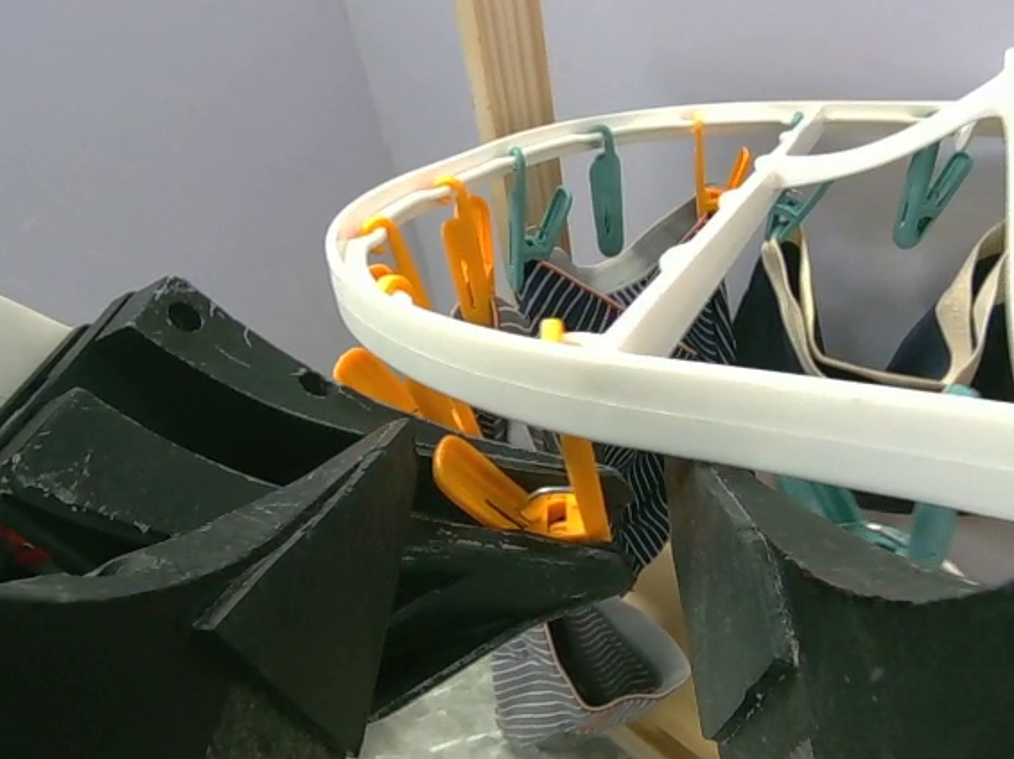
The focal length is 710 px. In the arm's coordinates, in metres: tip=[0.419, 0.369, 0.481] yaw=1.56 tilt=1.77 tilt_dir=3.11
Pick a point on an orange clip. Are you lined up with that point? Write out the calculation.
Orange clip: at (514, 490)
Spot straight below the gripper: (536, 439)
Offset right in the picture ≈ -0.009 m
Offset up in the picture ≈ 0.004 m
Picture right, in the arm's axes = (cos(yaw), sin(yaw)) = (cos(1.56), sin(1.56)) = (0.011, 1.000)
Picture up, in the arm's axes = (-sin(yaw), cos(yaw)) = (-1.000, 0.011)
Move = offset right * picture right + offset up * picture up = -0.009 * (0.011, 1.000) + 0.004 * (-1.000, 0.011) = (-0.004, -0.009) m
New position = tip + move = (0.419, 0.369) + (-0.004, -0.009) = (0.415, 0.360) m
Distance to move = sqrt((-0.004)^2 + (-0.009)^2) = 0.010 m
Lined up (within 0.02 m)? 0.010 < 0.02, so yes
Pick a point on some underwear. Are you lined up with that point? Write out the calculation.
Underwear: at (575, 688)
Spot straight below the gripper: (536, 439)
Offset right in the picture ≈ -0.022 m (as if seen from straight overhead; perspective puts the point's pixel right of the landing spot)
Offset up in the picture ≈ 0.066 m (as if seen from straight overhead; perspective puts the point's pixel below the landing spot)
Picture right, in the arm's axes = (cos(yaw), sin(yaw)) = (cos(1.56), sin(1.56)) = (0.011, 1.000)
Picture up, in the arm's axes = (-sin(yaw), cos(yaw)) = (-1.000, 0.011)
Move = offset right * picture right + offset up * picture up = -0.022 * (0.011, 1.000) + 0.066 * (-1.000, 0.011) = (-0.066, -0.021) m
New position = tip + move = (0.419, 0.369) + (-0.066, -0.021) = (0.353, 0.348) m
Distance to move = sqrt((-0.066)^2 + (-0.021)^2) = 0.069 m
Lined up (within 0.02 m)? 0.069 >= 0.02, so no
